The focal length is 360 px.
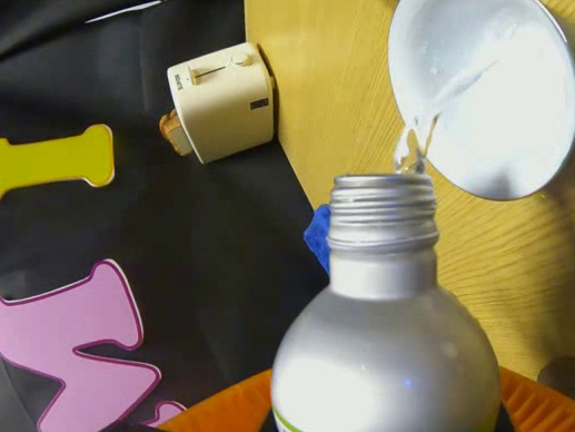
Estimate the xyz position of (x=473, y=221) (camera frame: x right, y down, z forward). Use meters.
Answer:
(0.116, 0.004, 0.202)

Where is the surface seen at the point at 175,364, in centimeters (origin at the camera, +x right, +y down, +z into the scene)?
(-15.8, 21.4, 41.4)

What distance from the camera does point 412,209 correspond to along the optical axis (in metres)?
0.082

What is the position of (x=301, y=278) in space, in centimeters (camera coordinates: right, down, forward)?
(1.8, 10.2, 50.6)

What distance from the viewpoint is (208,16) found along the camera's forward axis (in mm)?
613

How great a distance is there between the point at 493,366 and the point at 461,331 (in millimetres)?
17

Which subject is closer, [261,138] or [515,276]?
[515,276]

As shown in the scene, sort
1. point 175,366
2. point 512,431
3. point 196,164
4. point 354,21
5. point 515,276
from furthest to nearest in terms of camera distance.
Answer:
point 196,164
point 175,366
point 354,21
point 515,276
point 512,431

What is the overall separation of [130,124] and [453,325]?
66.4 centimetres

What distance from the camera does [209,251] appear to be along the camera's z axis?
513 mm

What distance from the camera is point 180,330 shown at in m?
0.442

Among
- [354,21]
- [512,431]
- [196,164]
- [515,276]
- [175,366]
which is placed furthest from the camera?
[196,164]

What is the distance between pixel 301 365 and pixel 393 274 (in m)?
0.035

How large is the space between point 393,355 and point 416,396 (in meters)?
0.013

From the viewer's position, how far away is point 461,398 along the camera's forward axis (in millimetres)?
67

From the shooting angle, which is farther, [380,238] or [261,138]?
[261,138]

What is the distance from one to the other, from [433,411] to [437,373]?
0.011 metres

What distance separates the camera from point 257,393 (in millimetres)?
111

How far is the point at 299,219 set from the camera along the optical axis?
1.822 ft

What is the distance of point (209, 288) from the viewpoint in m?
0.482

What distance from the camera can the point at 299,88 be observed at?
41.8 cm

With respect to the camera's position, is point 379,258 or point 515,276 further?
point 515,276

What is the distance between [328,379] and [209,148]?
0.539m
